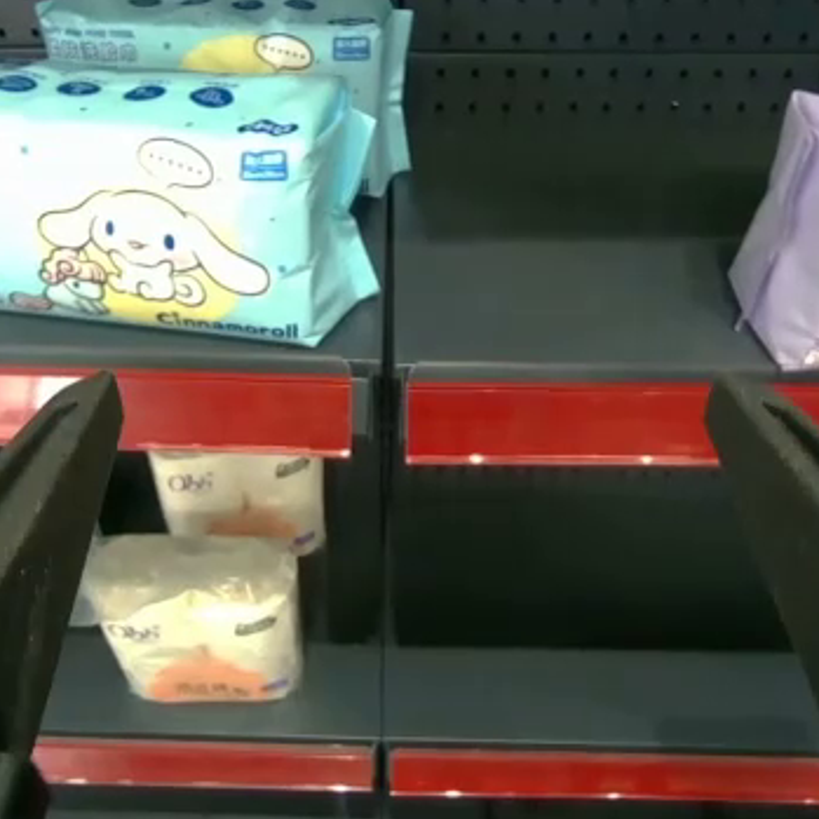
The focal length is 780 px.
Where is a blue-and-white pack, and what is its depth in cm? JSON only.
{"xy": [130, 195], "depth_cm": 32.9}
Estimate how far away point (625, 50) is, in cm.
54.0
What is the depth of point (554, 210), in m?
0.48
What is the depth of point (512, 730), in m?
0.66
